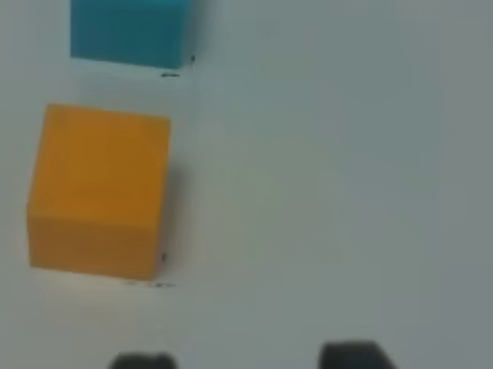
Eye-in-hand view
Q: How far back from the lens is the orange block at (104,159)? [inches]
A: Estimated at 14.0 in.
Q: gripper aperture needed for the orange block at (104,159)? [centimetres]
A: About 4.0 cm across.
